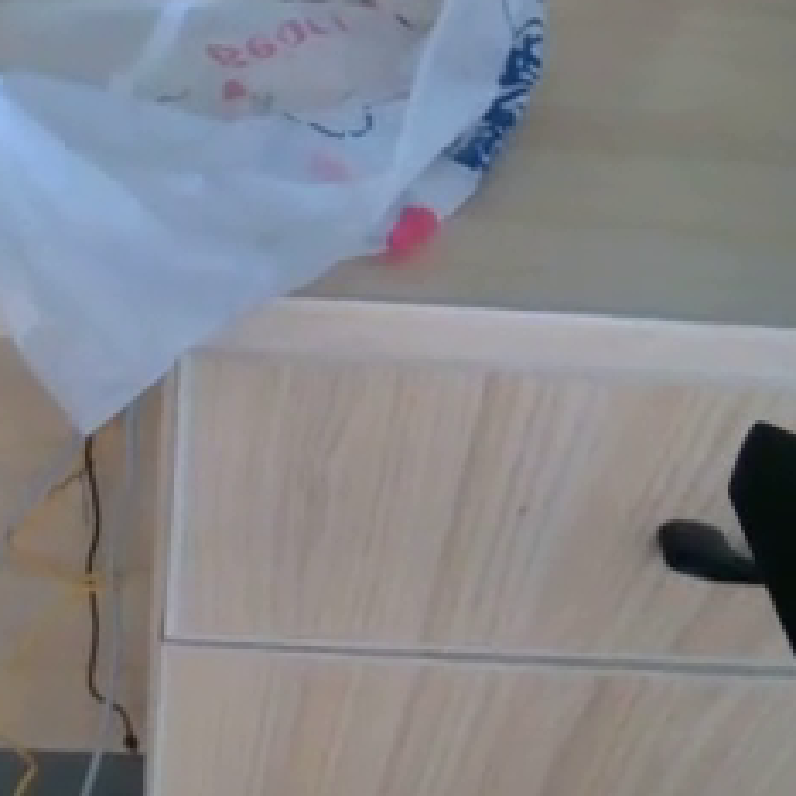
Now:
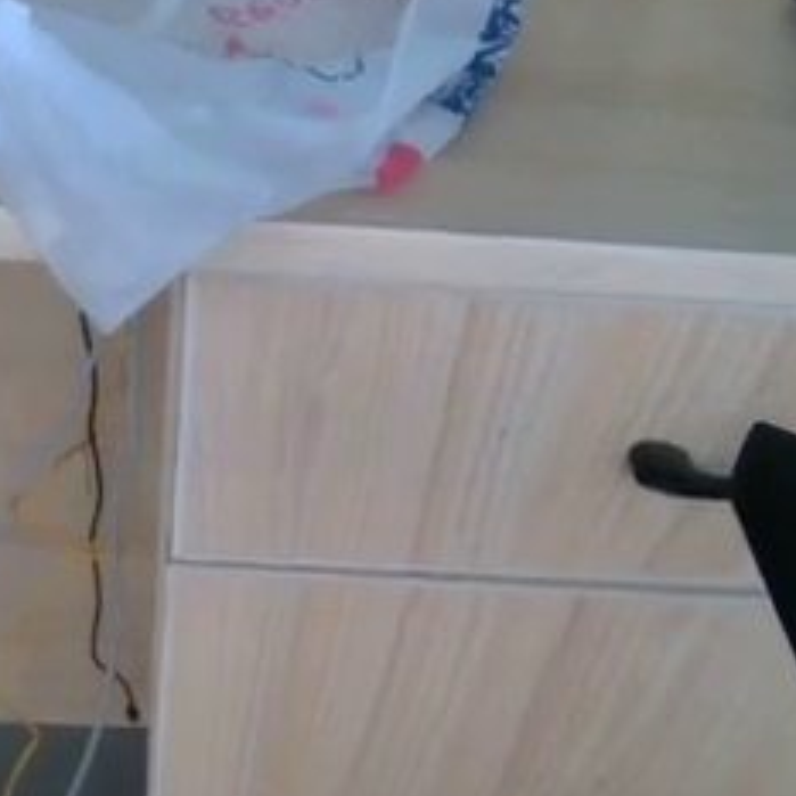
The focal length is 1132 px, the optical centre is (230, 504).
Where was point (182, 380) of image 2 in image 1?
[175, 458]
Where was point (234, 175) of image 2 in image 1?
[229, 257]
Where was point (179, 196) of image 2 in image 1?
[167, 282]
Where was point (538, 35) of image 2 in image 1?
[556, 74]
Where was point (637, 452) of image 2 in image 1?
[666, 532]
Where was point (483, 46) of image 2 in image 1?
[502, 92]
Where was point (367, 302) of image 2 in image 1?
[376, 378]
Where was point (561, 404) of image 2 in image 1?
[586, 483]
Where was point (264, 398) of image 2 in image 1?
[264, 476]
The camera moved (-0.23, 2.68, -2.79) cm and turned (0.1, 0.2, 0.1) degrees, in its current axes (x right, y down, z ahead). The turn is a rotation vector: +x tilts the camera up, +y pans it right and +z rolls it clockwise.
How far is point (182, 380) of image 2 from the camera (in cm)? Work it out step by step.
In image 1: (175, 458)
Lens distortion: small
Without the rotation = (175, 458) rotated by (-0.1, -0.2, -0.1) degrees = (171, 460)
Shift in y = 460 - 380 = 80 px
Pixels from centre = 460 - 504 = -44 px
Depth = (focal length * move down - pixels from centre * move ahead) / shift = (1132 * 2.68 - (-44) * (-2.79)) / 80 = (3033.76 - 122.76) / 80 = 2911 / 80 = 36.4 cm
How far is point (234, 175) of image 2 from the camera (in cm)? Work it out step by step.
In image 1: (229, 257)
Lens distortion: small
Without the rotation = (229, 257) rotated by (-0.1, -0.2, -0.1) degrees = (225, 259)
Shift in y = 259 - 175 = 84 px
Pixels from centre = 259 - 504 = -245 px
Depth = (focal length * move down - pixels from centre * move ahead) / shift = (1132 * 2.68 - (-245) * (-2.79)) / 84 = (3033.76 - 683.55) / 84 = 2350.21 / 84 = 28.0 cm
